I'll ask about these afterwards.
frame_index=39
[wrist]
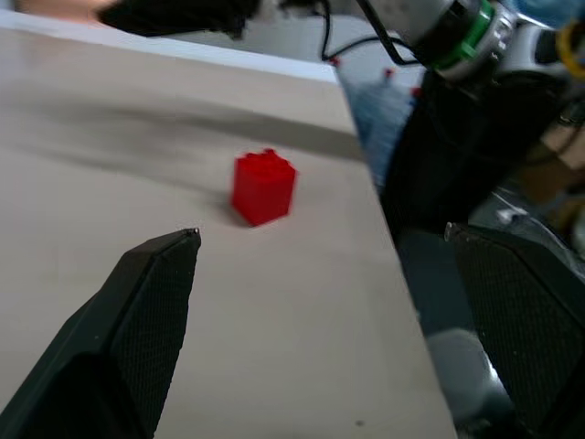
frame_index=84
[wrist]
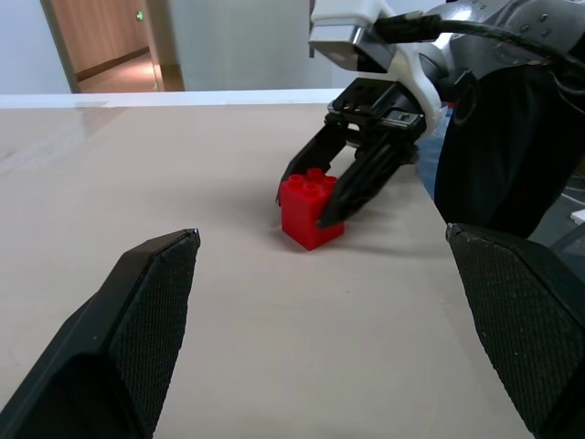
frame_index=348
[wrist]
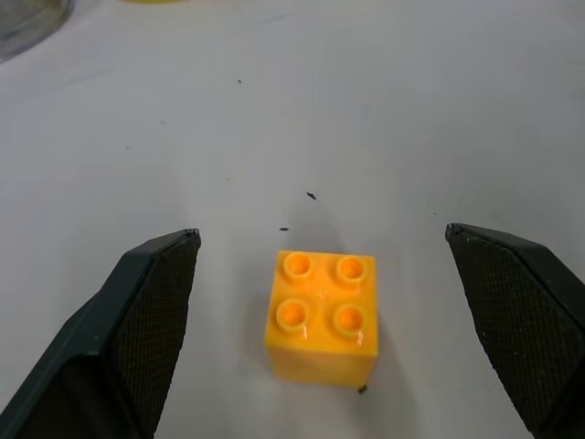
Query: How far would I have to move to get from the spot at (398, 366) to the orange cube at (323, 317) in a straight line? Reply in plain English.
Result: Estimated: 1.6 inches.
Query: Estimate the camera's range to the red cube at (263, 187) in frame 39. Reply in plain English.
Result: 8.8 inches or so.
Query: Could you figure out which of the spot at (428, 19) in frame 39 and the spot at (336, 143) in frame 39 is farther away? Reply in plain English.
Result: I think the spot at (336, 143) in frame 39.
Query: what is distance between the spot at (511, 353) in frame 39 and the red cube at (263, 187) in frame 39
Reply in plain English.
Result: 6.7 inches
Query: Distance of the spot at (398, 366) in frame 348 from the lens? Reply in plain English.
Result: Maybe 5.2 inches.
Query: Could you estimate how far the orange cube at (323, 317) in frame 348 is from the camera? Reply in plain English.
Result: Approximately 4.4 inches.
